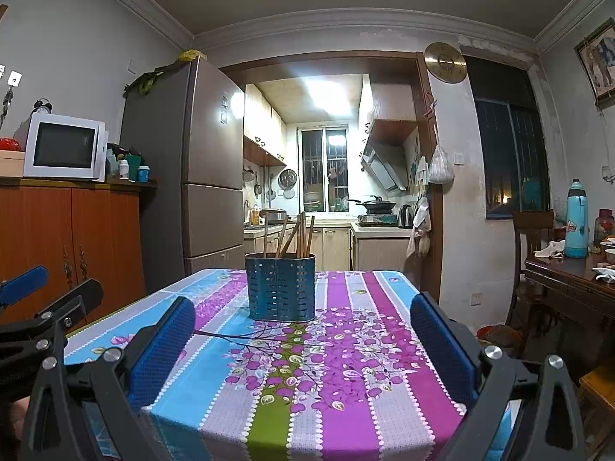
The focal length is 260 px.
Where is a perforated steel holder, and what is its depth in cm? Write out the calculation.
Location: (281, 287)
Edge pixels: (248, 287), (314, 287)
Span in pixels = 314 - 248 = 66 px
Real span ≈ 14.1 cm
Distance = focal length * real span / span in pixels = 260 * 14.1 / 66 = 55.5 cm
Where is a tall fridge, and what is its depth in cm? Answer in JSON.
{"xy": [184, 127], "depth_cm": 111.1}
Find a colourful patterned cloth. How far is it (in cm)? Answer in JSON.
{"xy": [338, 404], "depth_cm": 26.7}
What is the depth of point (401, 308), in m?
0.564
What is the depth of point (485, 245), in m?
1.507
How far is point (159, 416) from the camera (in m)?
0.218
